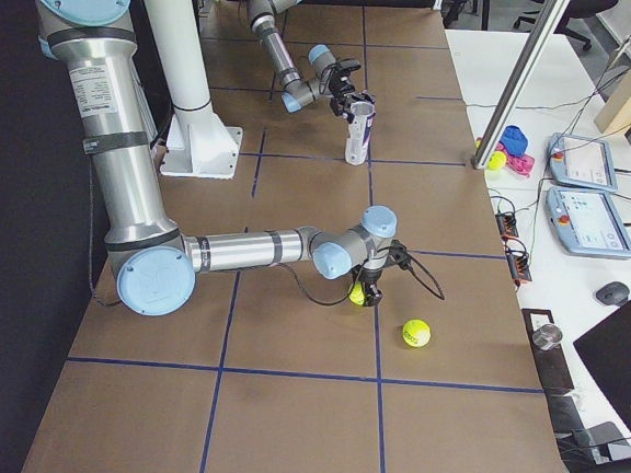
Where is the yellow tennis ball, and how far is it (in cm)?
(416, 332), 101.8 cm
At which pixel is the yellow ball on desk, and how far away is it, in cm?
(498, 160), 154.8 cm
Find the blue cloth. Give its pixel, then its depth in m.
(513, 138), 1.681 m
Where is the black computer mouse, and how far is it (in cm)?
(614, 292), 124.4 cm
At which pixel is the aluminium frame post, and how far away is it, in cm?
(540, 41), 105.9 cm
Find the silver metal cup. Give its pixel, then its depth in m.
(547, 336), 1.088 m
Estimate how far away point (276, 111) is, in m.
1.635
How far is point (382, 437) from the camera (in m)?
0.935
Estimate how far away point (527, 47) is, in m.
1.105
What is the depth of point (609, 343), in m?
0.901
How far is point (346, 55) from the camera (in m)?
1.884
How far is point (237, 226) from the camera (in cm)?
129.5
